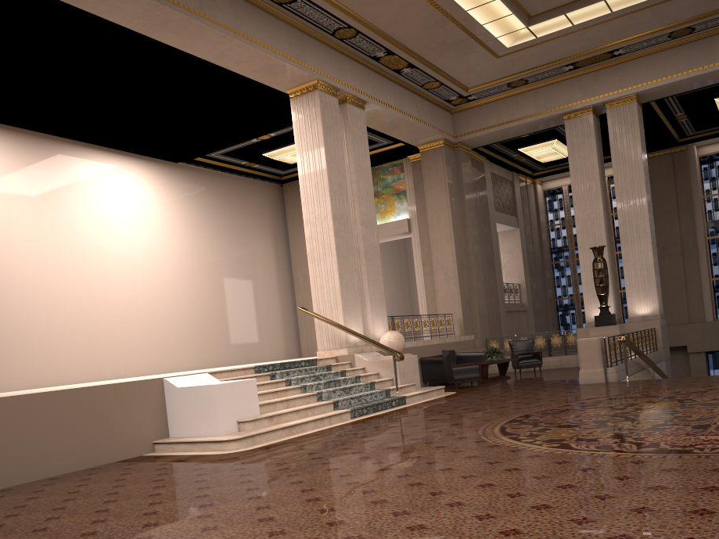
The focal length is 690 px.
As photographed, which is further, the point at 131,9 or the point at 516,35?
the point at 516,35

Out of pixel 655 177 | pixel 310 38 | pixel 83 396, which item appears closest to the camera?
pixel 83 396

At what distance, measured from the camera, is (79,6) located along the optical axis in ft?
33.9

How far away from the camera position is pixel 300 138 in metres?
14.2

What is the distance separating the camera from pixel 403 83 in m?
17.0

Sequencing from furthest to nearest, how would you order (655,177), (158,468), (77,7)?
(655,177)
(77,7)
(158,468)

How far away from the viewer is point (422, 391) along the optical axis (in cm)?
1253

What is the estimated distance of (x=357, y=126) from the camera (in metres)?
15.1

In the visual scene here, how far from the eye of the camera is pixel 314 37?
550 inches

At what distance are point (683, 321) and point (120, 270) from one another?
56.5 ft

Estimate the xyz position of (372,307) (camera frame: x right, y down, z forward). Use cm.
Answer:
(26, 81, 1447)

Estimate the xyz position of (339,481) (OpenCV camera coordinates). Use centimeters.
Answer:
(-17, 173, 549)

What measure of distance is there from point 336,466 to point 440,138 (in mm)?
13851

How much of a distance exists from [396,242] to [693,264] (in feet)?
35.5

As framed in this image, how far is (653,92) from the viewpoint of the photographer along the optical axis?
671 inches

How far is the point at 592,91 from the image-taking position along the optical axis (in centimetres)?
1740

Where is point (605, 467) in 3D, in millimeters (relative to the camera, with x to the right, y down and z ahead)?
(1812, 1448, 4935)

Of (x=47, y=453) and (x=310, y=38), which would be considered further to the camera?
(x=310, y=38)

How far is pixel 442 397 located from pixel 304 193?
4.90 metres

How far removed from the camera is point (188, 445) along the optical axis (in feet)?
28.0

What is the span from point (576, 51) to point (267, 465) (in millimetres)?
13433

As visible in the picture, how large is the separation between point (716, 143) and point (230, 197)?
15405 millimetres
